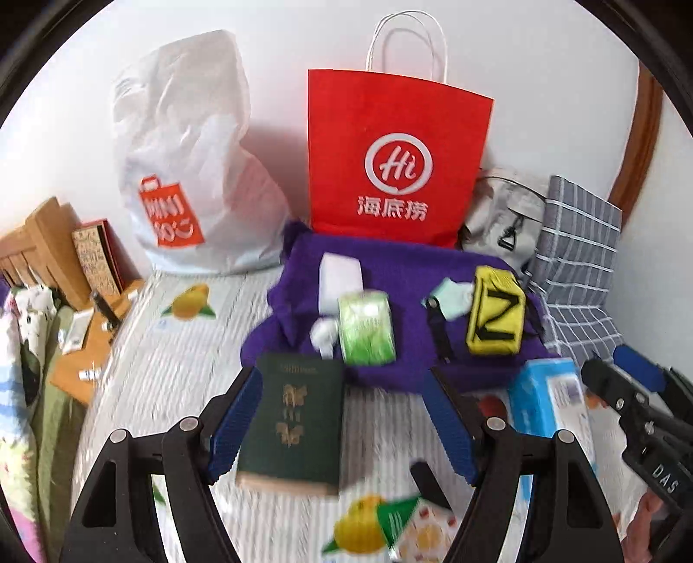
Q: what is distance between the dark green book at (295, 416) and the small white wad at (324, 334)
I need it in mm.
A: 110 millimetres
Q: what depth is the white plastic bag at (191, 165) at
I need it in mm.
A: 211 millimetres
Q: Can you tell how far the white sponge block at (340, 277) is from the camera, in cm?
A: 32.1 centimetres
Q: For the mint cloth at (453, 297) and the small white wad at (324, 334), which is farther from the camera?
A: The mint cloth
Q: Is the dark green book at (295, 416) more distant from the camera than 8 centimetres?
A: Yes
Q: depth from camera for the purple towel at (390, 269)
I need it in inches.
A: 15.0 inches
